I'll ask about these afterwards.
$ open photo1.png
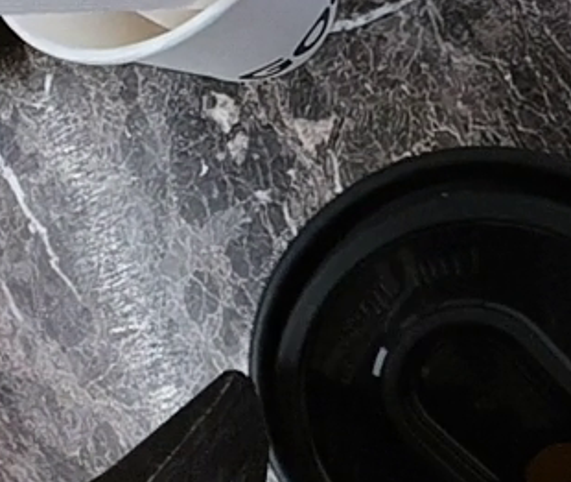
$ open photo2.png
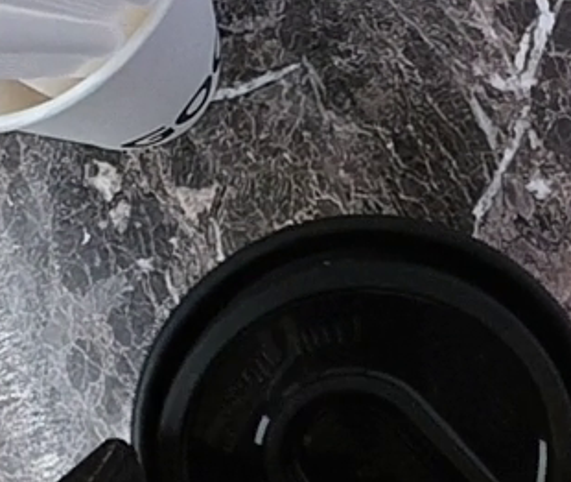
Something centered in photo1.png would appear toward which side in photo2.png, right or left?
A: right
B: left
B: left
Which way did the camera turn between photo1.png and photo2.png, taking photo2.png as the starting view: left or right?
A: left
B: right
A: left
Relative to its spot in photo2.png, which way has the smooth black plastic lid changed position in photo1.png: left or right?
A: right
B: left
A: right
